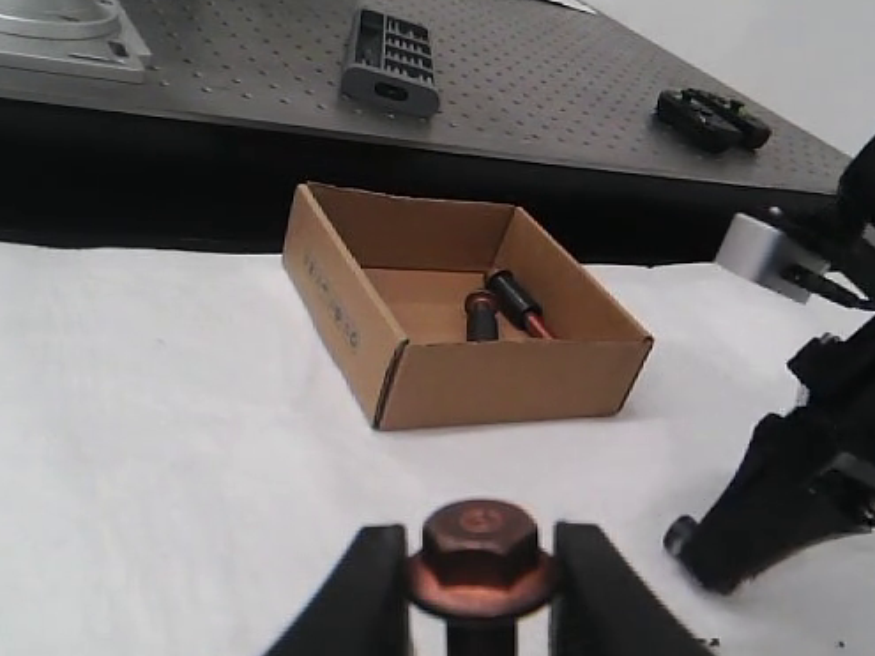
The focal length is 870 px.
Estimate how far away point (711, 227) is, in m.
0.750
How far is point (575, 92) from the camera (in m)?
0.827
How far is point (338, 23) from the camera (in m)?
0.769
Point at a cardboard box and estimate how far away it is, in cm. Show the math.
Pixel: (334, 301)
Endpoints: (303, 302), (653, 341)
Apparent size = √((653 − 303)² + (341 − 302)²) = 352 px
Real size ≈ 18.4 cm
Distance = focal length × real size / apparent size = 870 × 18.4 / 352 = 45.5 cm
